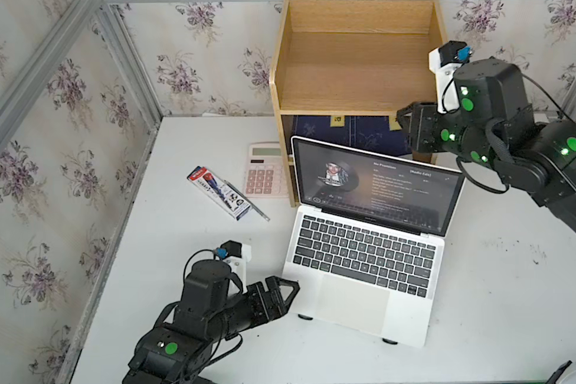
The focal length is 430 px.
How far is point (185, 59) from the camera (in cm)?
113.5
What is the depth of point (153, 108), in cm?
121.6
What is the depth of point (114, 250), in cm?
100.1
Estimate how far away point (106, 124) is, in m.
1.039
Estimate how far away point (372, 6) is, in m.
0.902
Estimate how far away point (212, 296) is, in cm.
61.0
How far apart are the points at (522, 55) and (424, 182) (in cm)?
61.4
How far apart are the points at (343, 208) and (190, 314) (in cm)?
38.3
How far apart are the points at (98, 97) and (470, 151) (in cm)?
88.0
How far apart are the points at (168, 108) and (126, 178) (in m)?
0.240
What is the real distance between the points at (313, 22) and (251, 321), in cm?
60.8
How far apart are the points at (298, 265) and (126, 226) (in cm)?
46.1
